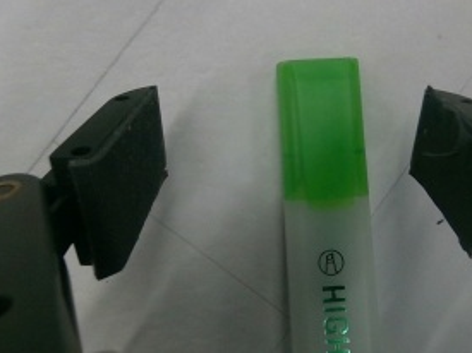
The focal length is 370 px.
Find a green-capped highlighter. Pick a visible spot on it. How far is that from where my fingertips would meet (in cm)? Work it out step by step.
Where the fingertips would meet: at (280, 131), depth ≈ 10.8 cm
Green-capped highlighter: at (332, 280), depth ≈ 10.1 cm
Ahead = object depth - fingertip depth = 10.1 - 10.8 = -0.7 cm
Right of the fingertips ≈ 1.4 cm
Down from the fingertips ≈ 4.1 cm
Straight-line distance = √(ahead² + right² + down²) = √((-0.7)² + 1.4² + 4.1²) = 4.4 cm
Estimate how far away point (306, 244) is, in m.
0.102
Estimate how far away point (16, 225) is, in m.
0.061
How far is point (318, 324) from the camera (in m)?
0.101
